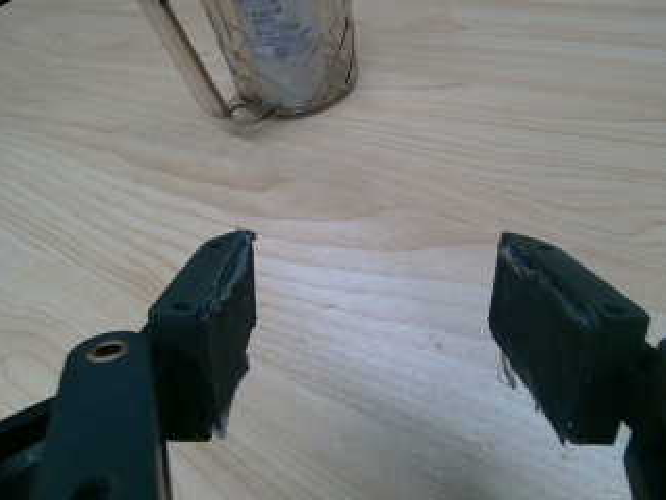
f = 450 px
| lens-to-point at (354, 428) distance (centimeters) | 13.9 |
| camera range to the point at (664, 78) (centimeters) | 21.6 |
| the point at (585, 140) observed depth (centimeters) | 19.9 |
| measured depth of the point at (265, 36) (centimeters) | 21.2 |
